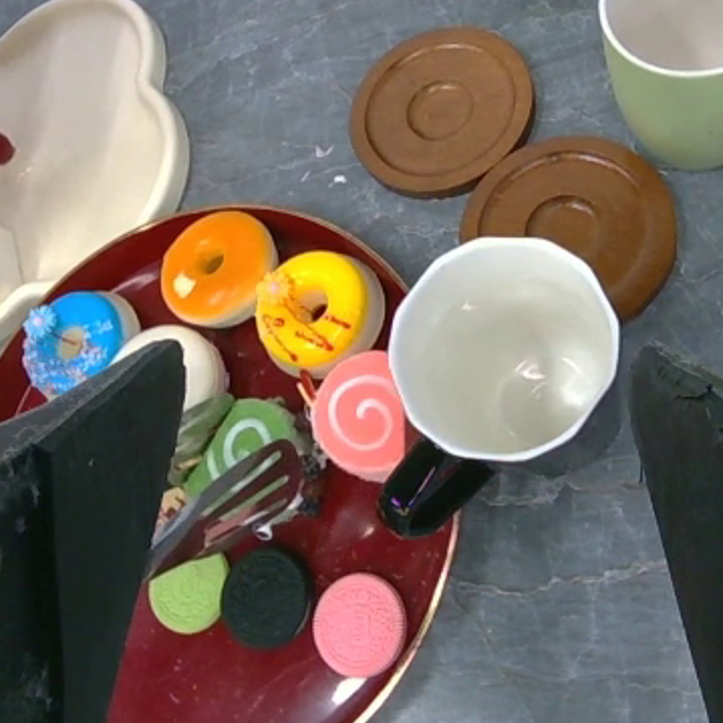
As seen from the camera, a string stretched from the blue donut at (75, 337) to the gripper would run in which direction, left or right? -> right
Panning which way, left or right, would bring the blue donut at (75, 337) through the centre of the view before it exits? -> left
